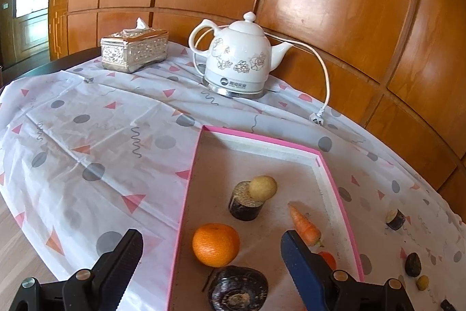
If the left arm grips the silver tissue box @ [130, 49] across its width and the right arm grips the yellow ball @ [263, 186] the same way, which arm's gripper is open wider, right arm or left arm?
=> left arm
Which half of the photo would you search to find the carrot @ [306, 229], left or right?
=> right
A hand reaching in from which edge of the photo is more likely to knock the silver tissue box @ [130, 49], right or left?
=> left
Which image direction, left or right, takes a centred tool toward the silver tissue box @ [130, 49]?
=> left
If a robot planned a grasp for the yellow ball assuming it was the size of the silver tissue box @ [130, 49], would it overestimate or underestimate the object's width?
=> overestimate
